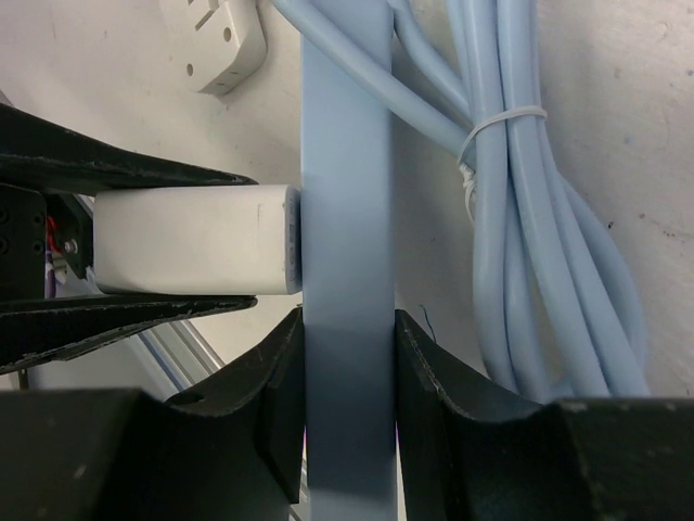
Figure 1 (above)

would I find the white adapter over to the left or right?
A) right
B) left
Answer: B
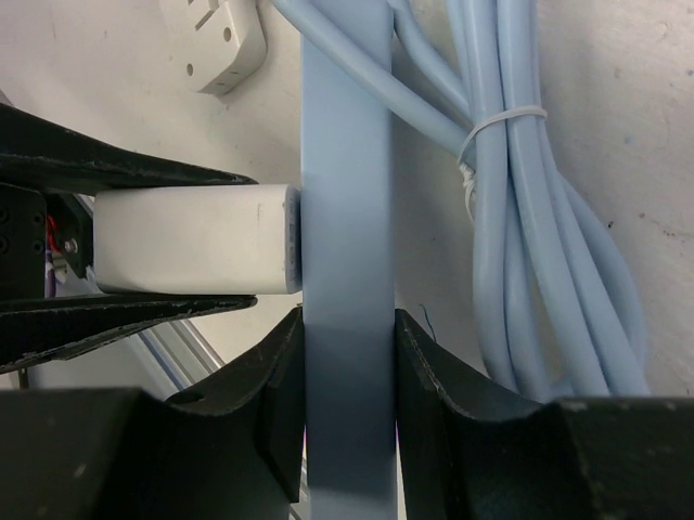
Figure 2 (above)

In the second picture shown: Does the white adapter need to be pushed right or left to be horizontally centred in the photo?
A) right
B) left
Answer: A
